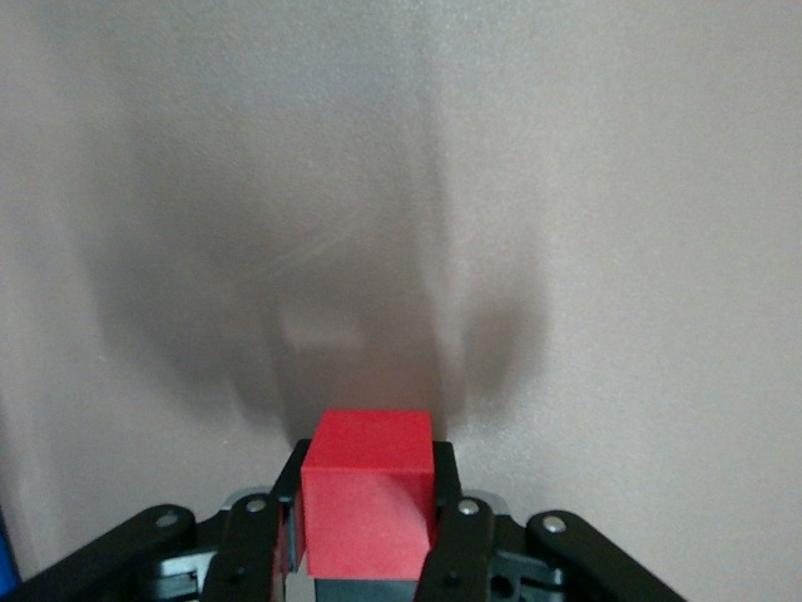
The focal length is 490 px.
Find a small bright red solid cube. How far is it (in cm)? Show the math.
Position in the image: (369, 464)
Opposite edges: (368, 410), (368, 578)
Span in pixels = 578 - 410 = 168 px
True span ≈ 4.9 cm
Distance from the camera = focal length * true span / span in pixels = 490 * 4.9 / 168 = 14.3 cm
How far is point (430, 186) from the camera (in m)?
0.150
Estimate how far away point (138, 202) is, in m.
0.154
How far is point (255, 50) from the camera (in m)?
0.143
